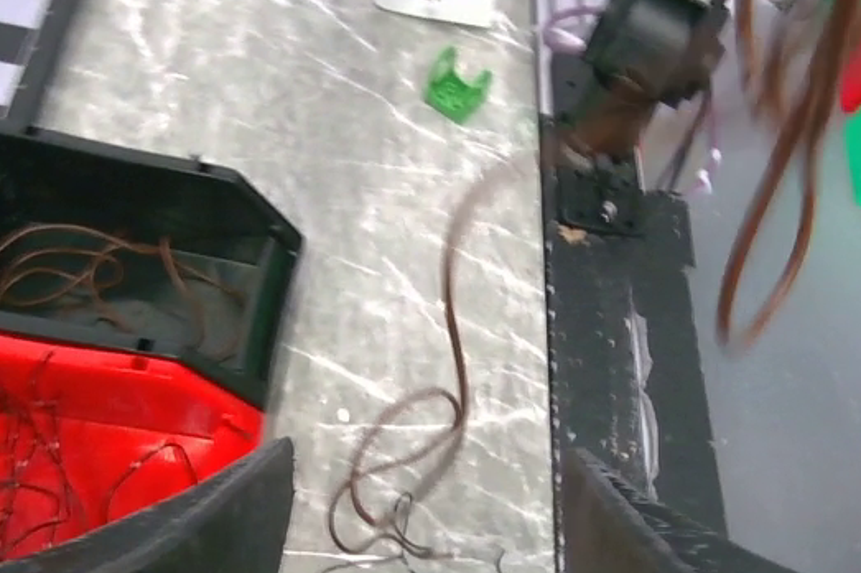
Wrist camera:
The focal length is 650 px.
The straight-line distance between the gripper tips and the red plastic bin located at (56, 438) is 29 cm.
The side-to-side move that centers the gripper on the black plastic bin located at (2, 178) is 25 cm left.
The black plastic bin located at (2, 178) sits 36 cm from the camera.
